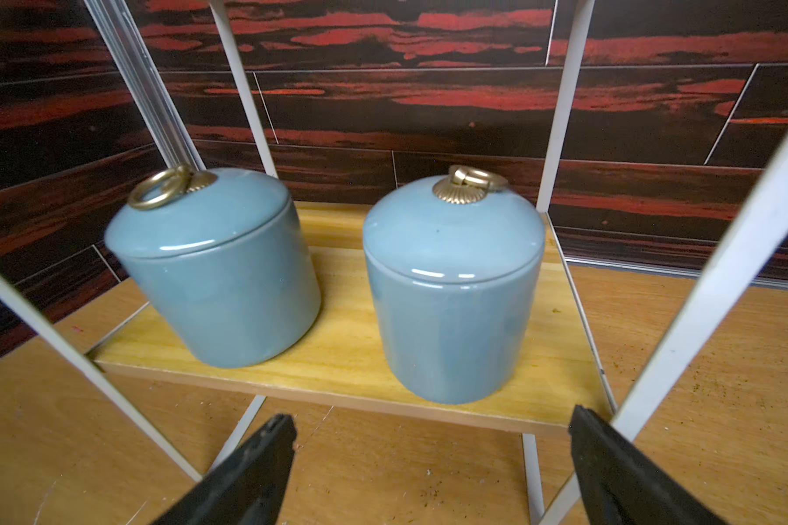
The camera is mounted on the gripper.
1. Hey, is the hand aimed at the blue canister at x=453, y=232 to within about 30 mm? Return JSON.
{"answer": false}
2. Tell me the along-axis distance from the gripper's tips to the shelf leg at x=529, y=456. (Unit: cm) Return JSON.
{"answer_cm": 10.4}
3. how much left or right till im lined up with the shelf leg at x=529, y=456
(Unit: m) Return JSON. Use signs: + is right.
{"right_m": 0.094}
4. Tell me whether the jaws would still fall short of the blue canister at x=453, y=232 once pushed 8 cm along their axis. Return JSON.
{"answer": false}
